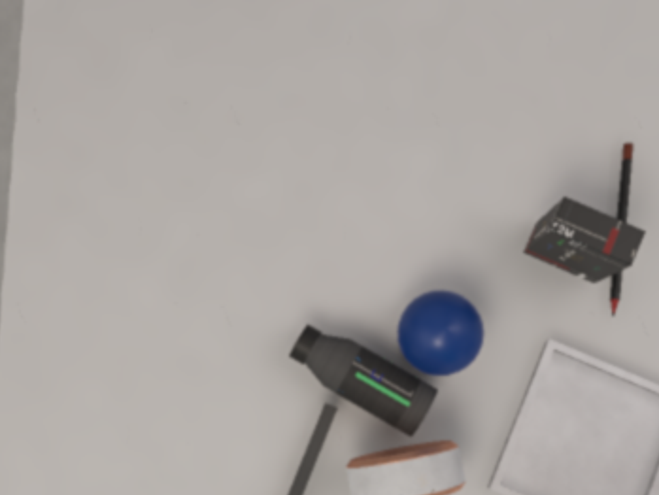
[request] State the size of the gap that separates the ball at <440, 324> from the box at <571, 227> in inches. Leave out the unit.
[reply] 2.7
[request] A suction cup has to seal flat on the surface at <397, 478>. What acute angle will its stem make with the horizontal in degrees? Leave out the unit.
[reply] 78
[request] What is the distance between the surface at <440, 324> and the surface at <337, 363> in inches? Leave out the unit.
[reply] 3.3
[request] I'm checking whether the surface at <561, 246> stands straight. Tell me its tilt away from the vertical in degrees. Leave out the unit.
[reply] 1
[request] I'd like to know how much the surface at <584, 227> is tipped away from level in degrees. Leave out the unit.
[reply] 0
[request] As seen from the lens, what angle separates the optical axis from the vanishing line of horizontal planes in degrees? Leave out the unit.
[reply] 79
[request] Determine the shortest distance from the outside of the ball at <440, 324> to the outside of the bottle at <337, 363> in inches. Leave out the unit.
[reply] 0.2
